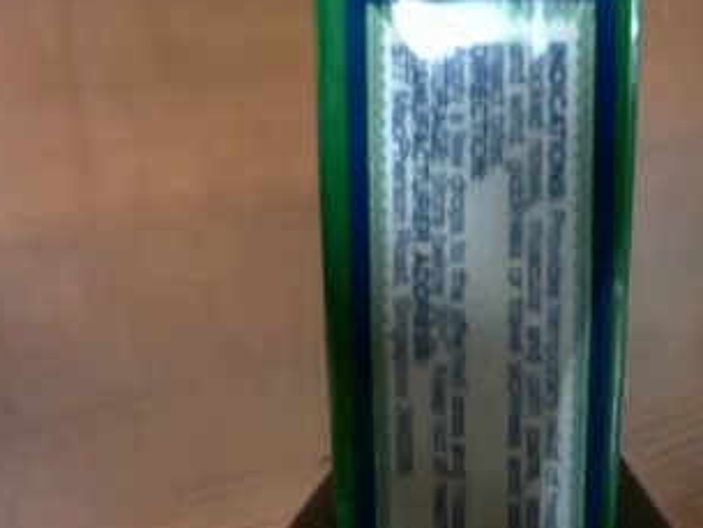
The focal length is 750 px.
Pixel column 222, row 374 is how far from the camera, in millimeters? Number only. 327
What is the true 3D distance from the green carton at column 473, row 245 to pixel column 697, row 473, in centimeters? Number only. 40.4
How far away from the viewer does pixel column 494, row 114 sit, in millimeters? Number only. 61
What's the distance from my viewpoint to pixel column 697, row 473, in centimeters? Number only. 40.2
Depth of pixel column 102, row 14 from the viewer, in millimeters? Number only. 316
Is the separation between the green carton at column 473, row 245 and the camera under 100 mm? yes
